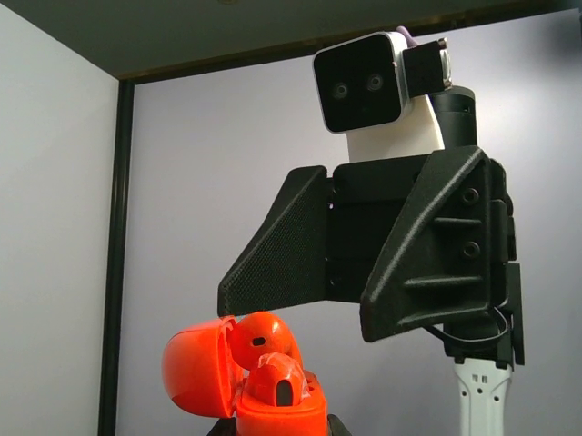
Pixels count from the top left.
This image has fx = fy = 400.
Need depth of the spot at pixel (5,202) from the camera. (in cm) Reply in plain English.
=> The estimated depth of the spot at pixel (5,202) from the camera is 71.8cm.
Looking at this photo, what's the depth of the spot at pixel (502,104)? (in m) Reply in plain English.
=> From the viewpoint of this photo, the spot at pixel (502,104) is 0.761m away.
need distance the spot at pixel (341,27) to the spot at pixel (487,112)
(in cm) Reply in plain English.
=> Straight-line distance, the spot at pixel (341,27) to the spot at pixel (487,112): 35.6cm.
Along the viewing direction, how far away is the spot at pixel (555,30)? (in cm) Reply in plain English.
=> The camera sees the spot at pixel (555,30) at a depth of 75.0cm.
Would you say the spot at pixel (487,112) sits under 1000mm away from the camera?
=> Yep
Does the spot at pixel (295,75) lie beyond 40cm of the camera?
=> Yep
